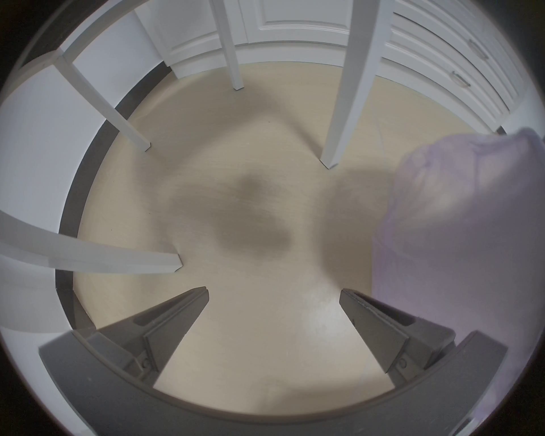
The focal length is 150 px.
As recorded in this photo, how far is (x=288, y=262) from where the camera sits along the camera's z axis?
214mm

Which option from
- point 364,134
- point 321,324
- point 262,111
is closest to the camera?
point 321,324

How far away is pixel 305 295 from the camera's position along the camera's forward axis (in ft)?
0.656

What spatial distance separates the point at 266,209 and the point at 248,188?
50mm

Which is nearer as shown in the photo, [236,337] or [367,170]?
[236,337]

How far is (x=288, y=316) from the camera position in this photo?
19.5 centimetres

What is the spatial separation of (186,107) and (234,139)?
0.276 metres

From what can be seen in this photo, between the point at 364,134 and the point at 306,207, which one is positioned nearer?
the point at 306,207

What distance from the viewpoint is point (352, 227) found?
21.6 centimetres

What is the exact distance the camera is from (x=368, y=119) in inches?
10.63

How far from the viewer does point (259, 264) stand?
0.718 feet

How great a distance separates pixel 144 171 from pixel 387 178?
1.867 ft

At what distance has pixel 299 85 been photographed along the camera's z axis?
326mm

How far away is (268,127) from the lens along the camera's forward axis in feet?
0.939

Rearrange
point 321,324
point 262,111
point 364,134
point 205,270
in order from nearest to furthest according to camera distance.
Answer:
point 321,324
point 205,270
point 364,134
point 262,111

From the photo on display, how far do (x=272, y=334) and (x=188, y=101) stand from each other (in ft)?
2.180

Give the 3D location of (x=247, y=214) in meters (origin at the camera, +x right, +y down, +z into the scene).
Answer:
(-0.040, -0.008, 0.241)

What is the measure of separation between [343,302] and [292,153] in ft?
0.825

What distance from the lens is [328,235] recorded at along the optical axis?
21.7cm

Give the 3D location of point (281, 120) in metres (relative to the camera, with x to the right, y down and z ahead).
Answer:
(0.021, -0.218, 0.289)

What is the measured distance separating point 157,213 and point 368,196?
414mm

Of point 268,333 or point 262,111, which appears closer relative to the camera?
point 268,333

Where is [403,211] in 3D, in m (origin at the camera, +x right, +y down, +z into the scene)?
(0.238, -0.013, 0.210)
